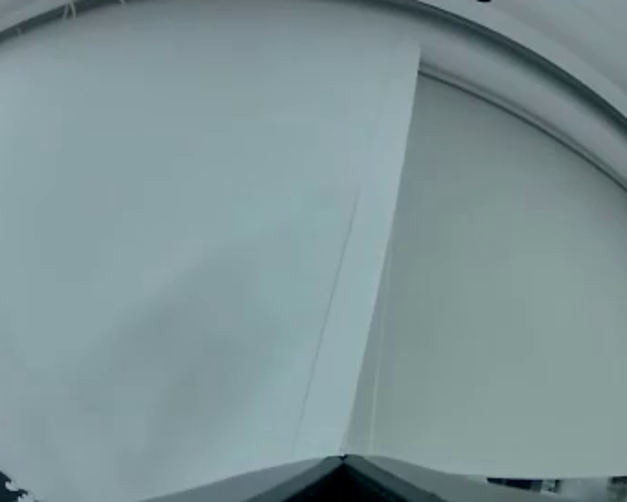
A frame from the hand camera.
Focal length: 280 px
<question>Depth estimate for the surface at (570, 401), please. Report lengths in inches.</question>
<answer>24.5 in</answer>
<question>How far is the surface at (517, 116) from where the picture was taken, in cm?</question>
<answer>115.8 cm</answer>
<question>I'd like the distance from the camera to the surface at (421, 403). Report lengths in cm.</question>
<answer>62.2 cm</answer>
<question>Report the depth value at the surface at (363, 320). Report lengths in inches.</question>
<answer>21.5 in</answer>
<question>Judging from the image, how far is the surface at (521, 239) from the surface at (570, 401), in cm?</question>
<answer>61.2 cm</answer>
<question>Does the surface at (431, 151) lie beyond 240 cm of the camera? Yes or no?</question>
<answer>No</answer>
